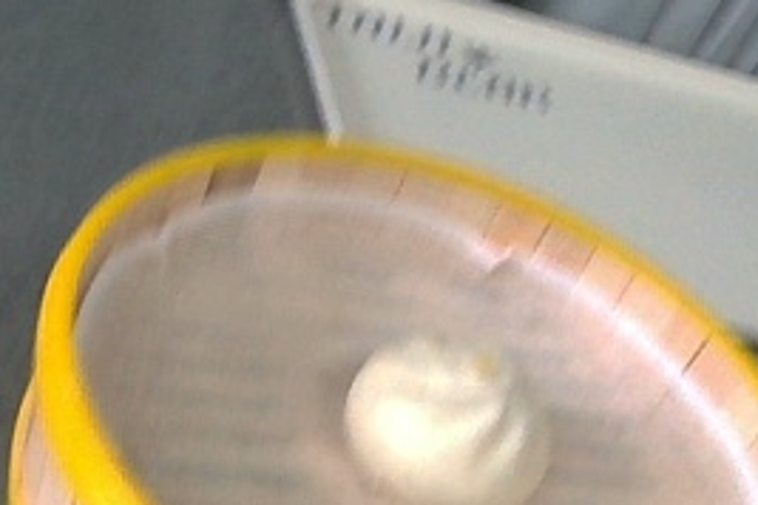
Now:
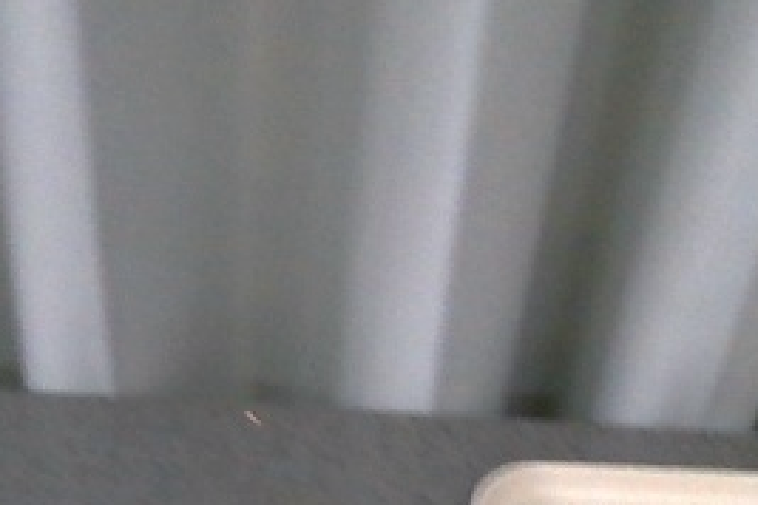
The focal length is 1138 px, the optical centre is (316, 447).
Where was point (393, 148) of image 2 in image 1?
out of view
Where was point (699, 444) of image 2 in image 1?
out of view
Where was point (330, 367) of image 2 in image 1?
out of view
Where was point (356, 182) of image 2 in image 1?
out of view
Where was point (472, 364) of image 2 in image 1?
out of view
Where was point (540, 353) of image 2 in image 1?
out of view
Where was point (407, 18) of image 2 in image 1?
out of view
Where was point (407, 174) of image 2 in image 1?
out of view
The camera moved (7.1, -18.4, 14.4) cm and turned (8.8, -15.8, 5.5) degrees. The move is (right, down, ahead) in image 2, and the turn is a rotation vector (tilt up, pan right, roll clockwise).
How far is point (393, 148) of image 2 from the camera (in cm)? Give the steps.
Match in image 1: out of view, so can't triangulate
Depth ≈ 46.1 cm
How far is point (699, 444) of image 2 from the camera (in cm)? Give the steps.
Match in image 1: out of view, so can't triangulate
Depth ≈ 53.6 cm
